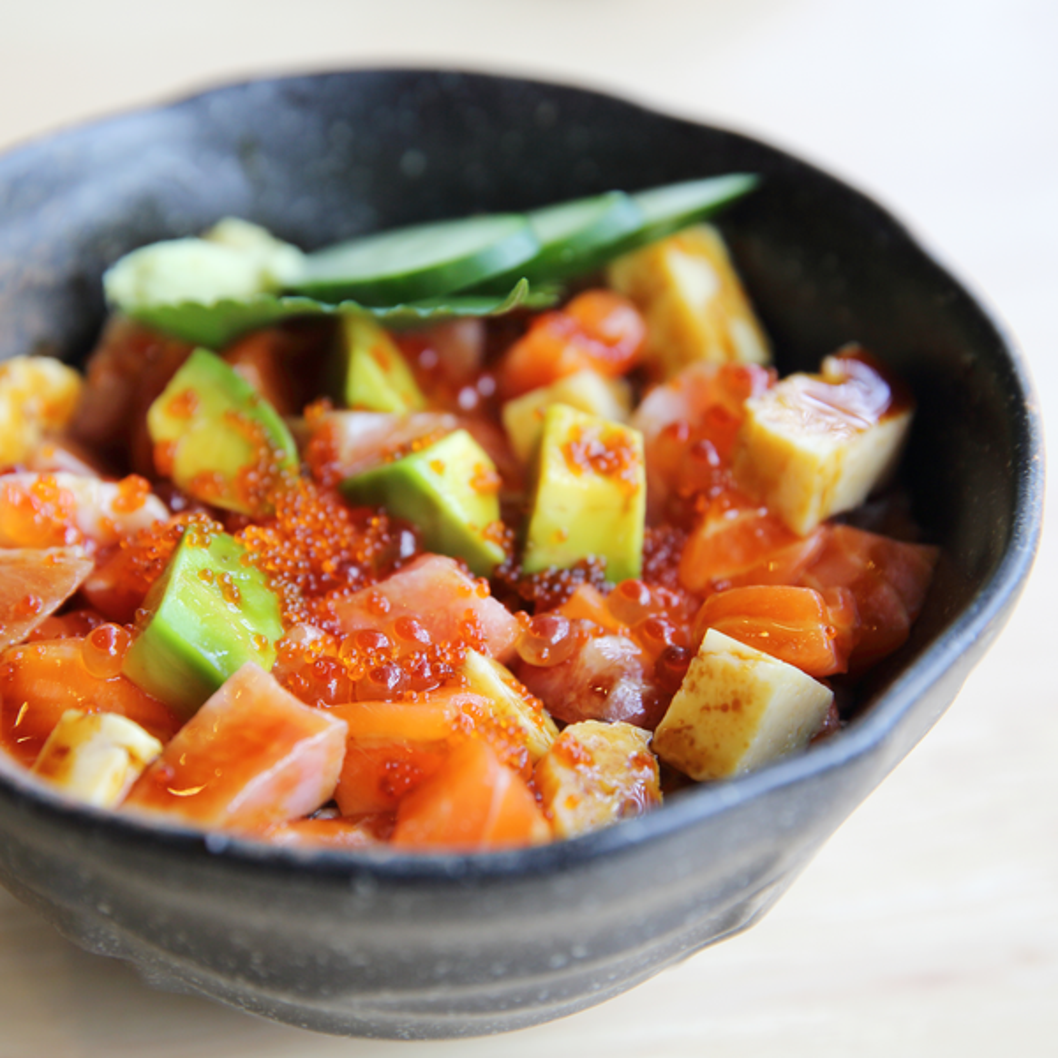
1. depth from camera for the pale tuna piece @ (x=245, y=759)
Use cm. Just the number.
19.0
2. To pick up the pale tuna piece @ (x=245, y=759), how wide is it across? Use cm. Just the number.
1.8
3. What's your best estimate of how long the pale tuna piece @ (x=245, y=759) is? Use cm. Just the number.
2.9
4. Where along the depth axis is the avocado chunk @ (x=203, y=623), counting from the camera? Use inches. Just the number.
8.1
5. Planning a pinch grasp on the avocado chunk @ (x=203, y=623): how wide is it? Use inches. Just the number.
0.7
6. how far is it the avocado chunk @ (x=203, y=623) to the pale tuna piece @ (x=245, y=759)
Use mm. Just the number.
24
